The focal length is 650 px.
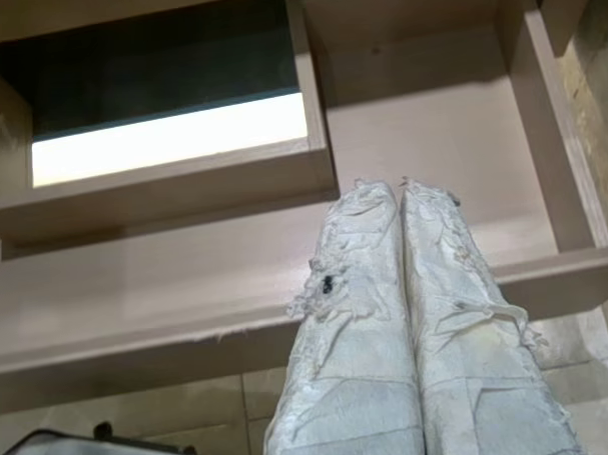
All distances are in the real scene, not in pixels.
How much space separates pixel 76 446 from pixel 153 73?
1.685 feet

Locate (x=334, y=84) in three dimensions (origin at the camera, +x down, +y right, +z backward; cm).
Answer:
(-18.8, 4.3, -85.7)

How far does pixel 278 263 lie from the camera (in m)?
0.79

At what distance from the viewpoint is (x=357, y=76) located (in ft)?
2.80

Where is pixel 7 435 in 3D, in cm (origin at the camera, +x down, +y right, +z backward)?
(32.5, -45.8, -101.9)

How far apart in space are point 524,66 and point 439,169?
0.16 m

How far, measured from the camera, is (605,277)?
57.1 centimetres

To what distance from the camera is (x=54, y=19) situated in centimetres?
70.8

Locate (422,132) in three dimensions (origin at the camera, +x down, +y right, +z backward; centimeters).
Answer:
(-12.0, 15.3, -81.8)

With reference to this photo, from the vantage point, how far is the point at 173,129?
0.91 m

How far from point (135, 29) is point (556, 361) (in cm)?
79.0

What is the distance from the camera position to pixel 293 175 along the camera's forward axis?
2.474ft

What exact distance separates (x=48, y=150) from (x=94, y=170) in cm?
7.7

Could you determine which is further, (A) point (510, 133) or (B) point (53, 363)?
(A) point (510, 133)

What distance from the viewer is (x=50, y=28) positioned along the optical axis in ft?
2.37

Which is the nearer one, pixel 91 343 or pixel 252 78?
pixel 91 343

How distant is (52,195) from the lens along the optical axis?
2.378 ft

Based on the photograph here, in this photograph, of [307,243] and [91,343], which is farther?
[307,243]

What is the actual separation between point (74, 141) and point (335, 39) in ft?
1.28

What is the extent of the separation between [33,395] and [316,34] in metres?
0.54

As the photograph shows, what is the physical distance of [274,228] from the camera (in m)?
0.80
